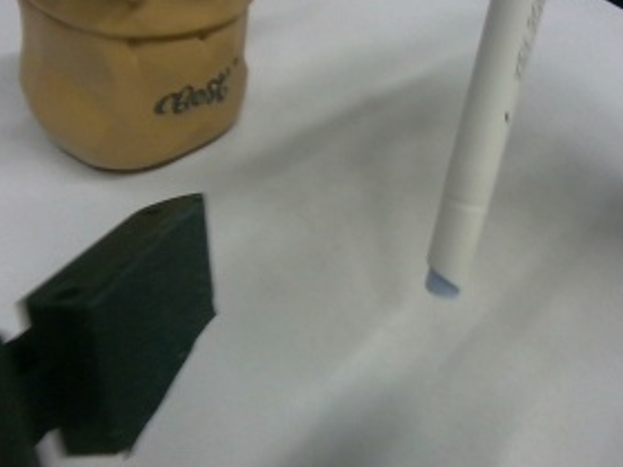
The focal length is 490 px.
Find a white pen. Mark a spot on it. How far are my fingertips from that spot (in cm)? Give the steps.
Where the fingertips would meet: pixel (419, 232), depth ≈ 11.4 cm
White pen: pixel (501, 50), depth ≈ 11.7 cm
Ahead = object depth − fingertip depth = 11.7 − 11.4 = 0.3 cm
Right of the fingertips ≈ 2.0 cm
Down from the fingertips ≈ -4.4 cm
Distance = √(ahead² + right² + down²) = √(0.3² + 2.0² + (-4.4)²) = 4.8 cm
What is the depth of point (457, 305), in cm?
18.9
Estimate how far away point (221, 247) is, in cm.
18.0
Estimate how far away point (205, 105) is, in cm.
19.0
